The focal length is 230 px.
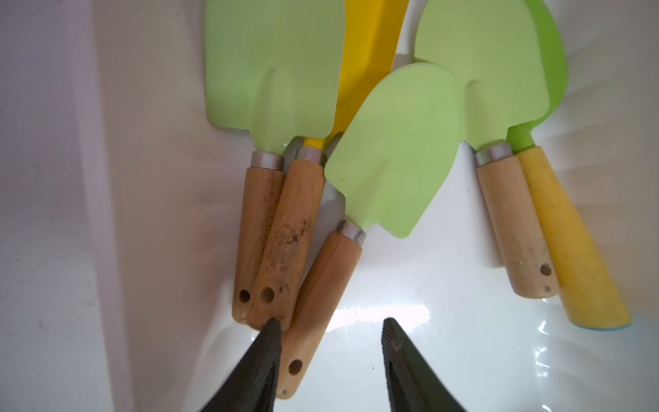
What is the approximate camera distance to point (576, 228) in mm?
131

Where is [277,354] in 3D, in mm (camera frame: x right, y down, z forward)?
(-21, 56, 91)

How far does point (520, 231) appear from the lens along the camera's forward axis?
0.13 m

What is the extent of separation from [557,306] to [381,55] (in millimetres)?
197

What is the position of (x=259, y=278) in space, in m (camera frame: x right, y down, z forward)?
(-0.035, 0.036, 0.115)

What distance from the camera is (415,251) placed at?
15.2cm

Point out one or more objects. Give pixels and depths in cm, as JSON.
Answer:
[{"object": "storage box", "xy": [481, 375], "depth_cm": 16.1}]

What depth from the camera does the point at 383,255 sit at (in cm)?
15.0

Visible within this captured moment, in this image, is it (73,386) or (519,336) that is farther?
(519,336)

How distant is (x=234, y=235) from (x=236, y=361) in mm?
72

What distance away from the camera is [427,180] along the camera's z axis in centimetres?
14.4

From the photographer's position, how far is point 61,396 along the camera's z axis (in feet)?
0.44

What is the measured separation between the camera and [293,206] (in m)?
0.12

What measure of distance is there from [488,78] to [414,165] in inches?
2.74

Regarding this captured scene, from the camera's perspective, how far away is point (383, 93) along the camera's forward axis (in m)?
0.13

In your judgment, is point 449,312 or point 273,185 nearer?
point 273,185

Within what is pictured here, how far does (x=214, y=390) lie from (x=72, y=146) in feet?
0.49

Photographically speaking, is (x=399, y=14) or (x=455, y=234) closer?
(x=399, y=14)
